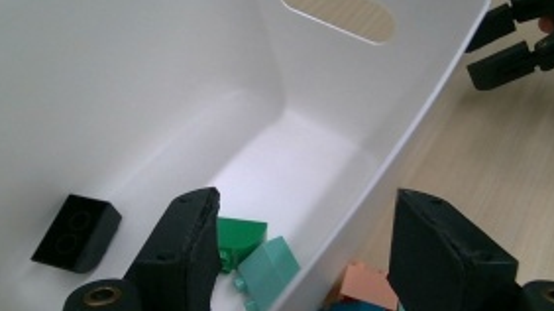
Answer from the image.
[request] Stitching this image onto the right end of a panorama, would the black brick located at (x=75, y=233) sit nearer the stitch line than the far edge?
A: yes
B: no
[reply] A
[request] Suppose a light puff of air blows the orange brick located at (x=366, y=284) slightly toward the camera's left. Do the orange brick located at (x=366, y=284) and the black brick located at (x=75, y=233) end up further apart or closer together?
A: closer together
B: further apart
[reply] A
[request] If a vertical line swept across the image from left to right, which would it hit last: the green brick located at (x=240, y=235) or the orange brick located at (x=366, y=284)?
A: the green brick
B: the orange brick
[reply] B
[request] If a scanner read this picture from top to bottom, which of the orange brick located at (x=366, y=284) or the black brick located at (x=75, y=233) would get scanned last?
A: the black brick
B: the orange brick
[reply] B
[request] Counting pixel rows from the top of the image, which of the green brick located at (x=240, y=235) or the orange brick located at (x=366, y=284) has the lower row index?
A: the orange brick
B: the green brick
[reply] B
